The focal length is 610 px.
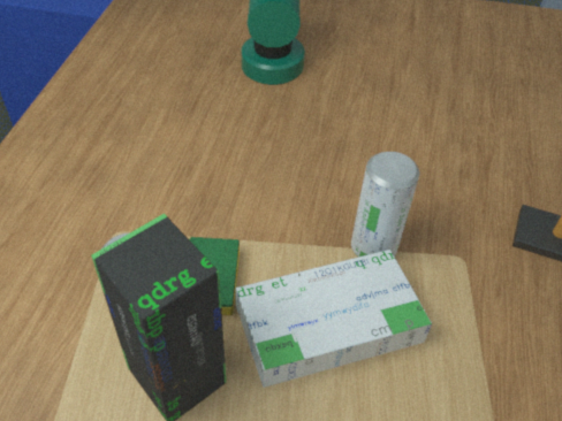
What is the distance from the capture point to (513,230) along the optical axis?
2.475ft

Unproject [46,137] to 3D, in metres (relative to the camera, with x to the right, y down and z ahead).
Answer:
(-0.328, -0.102, 0.833)

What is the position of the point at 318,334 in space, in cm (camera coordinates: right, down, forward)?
(3.6, 12.1, 60.4)

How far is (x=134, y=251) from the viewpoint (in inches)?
18.48

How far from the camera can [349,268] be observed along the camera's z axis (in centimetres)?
65.7

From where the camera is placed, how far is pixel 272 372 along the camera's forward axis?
585 mm

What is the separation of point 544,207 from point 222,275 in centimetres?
41.2

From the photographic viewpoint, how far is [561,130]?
87.7 cm

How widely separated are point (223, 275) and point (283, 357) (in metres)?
0.12

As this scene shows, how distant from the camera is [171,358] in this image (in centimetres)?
49.5

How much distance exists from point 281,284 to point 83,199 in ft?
0.96

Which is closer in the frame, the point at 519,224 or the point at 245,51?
the point at 519,224

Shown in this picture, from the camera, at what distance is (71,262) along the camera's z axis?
2.284 feet

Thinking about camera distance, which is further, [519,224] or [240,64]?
[240,64]

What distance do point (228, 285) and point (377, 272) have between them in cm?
15.8

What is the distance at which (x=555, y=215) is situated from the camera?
0.75 m
